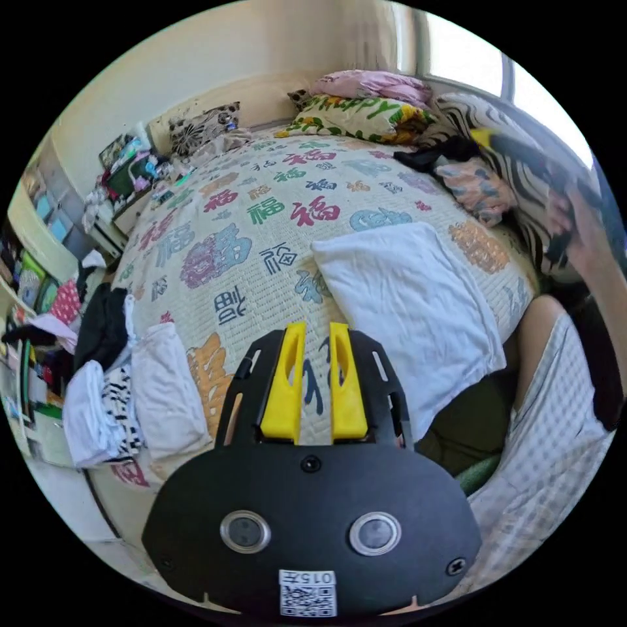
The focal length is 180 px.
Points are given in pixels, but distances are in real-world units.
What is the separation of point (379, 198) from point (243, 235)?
0.32 metres

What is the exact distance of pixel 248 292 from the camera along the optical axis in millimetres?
287

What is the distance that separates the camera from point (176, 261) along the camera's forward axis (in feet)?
1.15

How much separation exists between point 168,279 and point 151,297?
0.06m

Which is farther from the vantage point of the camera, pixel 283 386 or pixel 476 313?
pixel 476 313

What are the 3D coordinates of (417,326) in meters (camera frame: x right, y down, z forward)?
(0.144, 0.010, 0.237)

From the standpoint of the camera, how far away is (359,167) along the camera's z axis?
0.44 meters

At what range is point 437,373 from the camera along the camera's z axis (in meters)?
0.21

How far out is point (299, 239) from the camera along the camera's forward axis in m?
0.32

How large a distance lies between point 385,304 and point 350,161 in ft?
1.78

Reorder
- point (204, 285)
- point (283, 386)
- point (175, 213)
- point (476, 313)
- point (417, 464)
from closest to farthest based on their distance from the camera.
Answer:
point (417, 464) → point (283, 386) → point (476, 313) → point (204, 285) → point (175, 213)

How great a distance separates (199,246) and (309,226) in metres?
0.26

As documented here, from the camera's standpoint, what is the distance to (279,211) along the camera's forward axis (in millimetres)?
364

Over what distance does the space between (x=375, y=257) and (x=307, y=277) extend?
0.373ft

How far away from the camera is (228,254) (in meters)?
0.33

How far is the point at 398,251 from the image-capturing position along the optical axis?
0.925 ft

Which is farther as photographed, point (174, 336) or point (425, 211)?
point (425, 211)

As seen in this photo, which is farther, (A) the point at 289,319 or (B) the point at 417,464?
(A) the point at 289,319

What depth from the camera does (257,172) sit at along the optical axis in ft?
1.62

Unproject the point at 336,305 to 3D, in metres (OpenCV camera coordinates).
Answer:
(0.029, -0.021, 0.265)

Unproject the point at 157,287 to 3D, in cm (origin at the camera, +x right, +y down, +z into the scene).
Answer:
(-36.6, -7.6, 32.5)

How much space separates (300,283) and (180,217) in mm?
513

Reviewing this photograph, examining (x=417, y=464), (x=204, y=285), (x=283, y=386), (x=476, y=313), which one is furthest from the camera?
(x=204, y=285)
